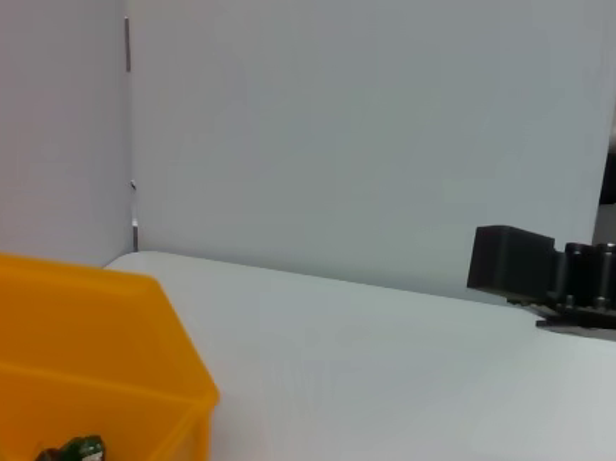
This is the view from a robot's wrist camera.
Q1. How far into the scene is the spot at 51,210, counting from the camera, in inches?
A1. 26.4 in

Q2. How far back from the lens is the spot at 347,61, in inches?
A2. 27.5 in

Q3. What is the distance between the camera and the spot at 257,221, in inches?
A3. 30.2 in

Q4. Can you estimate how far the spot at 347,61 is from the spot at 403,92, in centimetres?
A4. 5.2 cm

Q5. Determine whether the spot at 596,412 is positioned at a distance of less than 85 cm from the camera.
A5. Yes

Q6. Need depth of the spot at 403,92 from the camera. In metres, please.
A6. 0.694 m

